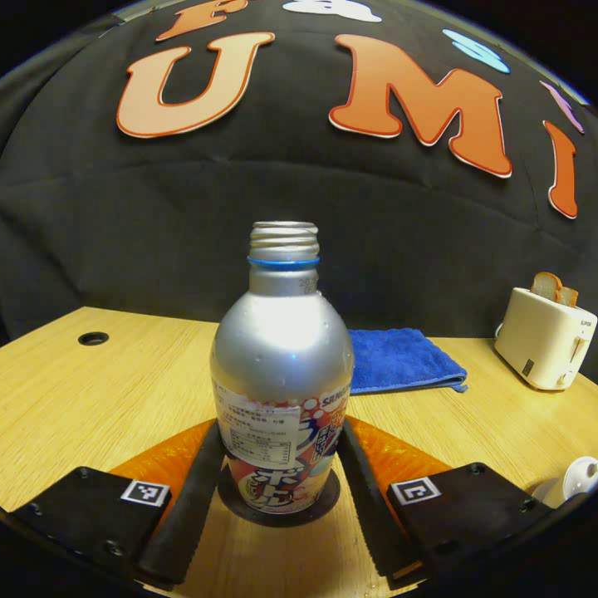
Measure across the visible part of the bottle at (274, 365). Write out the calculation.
Real span ≈ 5.4 cm
Endpoints: (211, 356), (351, 376)
Span in the image = √((351 - 211)² + (376 - 356)²) = 141 px
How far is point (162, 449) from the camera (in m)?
0.096
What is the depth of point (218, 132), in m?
0.390
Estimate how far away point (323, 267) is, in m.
0.490
